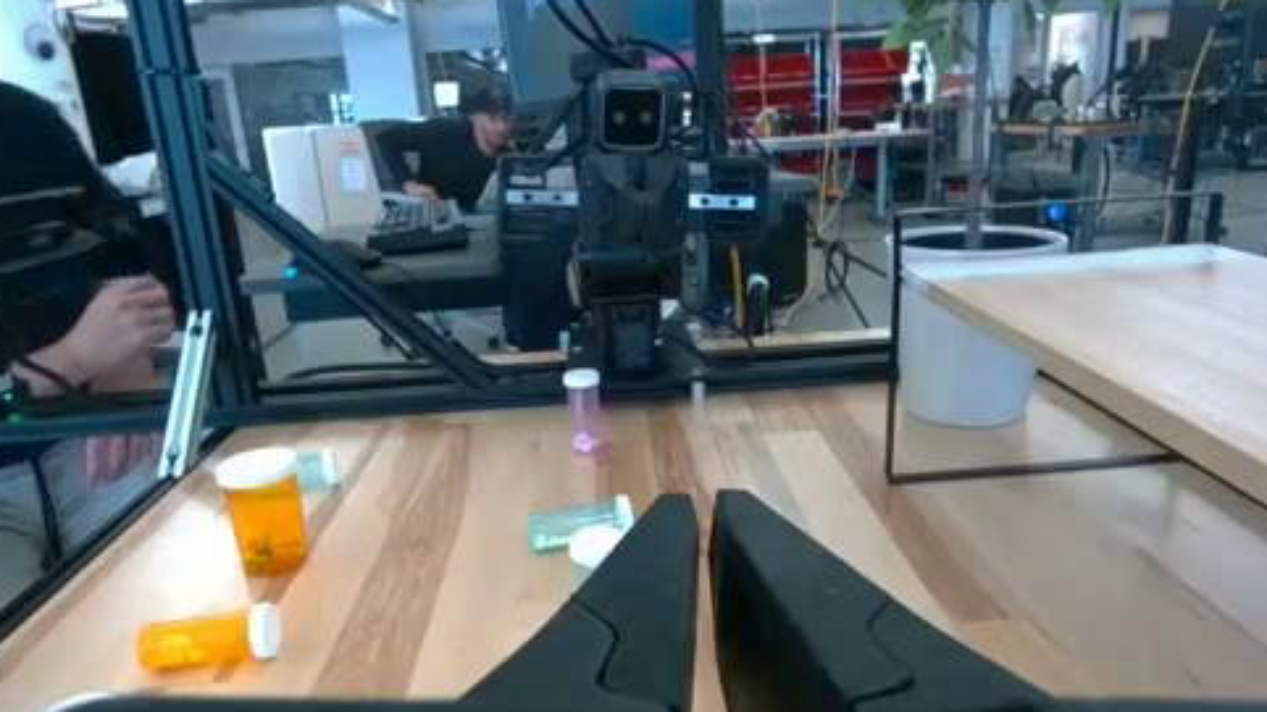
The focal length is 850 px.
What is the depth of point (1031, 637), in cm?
40.8
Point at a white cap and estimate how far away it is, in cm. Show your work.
Location: (253, 468)
Edge pixels: (216, 475), (296, 462)
Apparent span = √((296 - 216)² + (475 - 462)²) = 81 px
Real span ≈ 4.5 cm
Depth = focal length × real span / apparent span = 850 × 4.5 / 81 = 47.2 cm
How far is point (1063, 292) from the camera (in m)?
0.44
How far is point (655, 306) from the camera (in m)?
0.75
